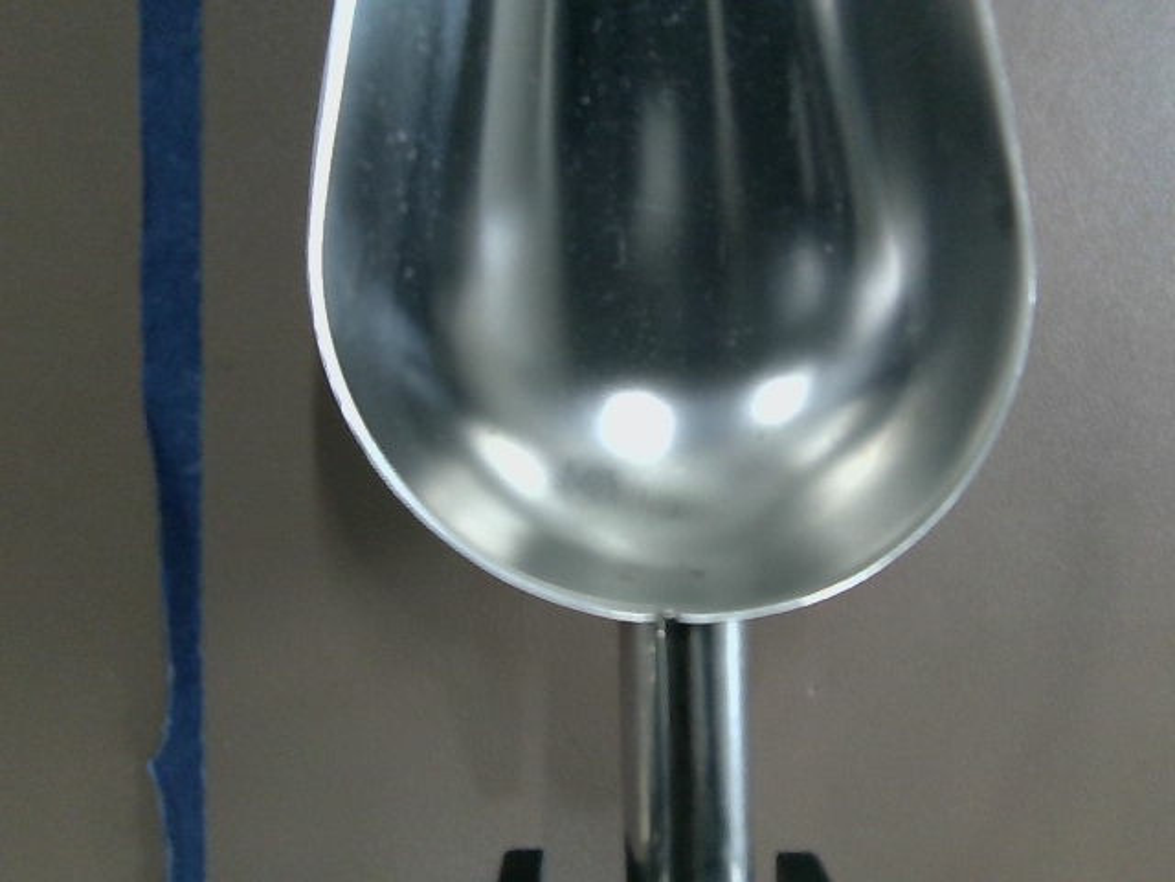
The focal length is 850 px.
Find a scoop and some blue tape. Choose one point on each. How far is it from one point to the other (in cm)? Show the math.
Scoop: pixel (671, 271), depth ~ 14.1 cm
Blue tape: pixel (169, 37), depth ~ 13.9 cm
Offset across the image ~ 9.1 cm
Depth offset = 14.1 - 13.9 = 0.2 cm
Distance = sqrt(offset across the image**2 + depth offset**2) = sqrt(9.1**2 + 0.2**2) = 9.1 cm
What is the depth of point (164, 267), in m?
0.14
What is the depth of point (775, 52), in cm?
13.9
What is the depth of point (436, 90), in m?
0.13
